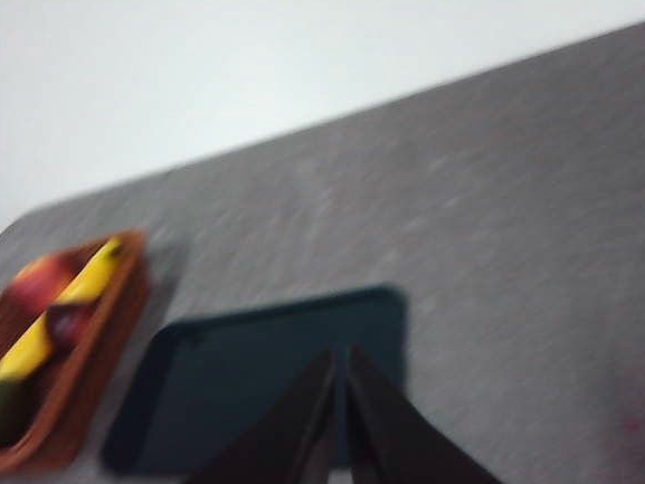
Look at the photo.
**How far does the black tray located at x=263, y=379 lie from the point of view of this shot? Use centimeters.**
43.6 cm.

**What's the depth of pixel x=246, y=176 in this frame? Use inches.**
29.4 in.

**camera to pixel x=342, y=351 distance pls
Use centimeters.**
42.2 cm.

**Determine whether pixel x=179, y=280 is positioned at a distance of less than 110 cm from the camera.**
Yes.

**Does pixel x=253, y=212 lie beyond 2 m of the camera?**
No.

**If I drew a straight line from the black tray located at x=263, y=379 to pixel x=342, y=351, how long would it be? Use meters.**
0.074 m.

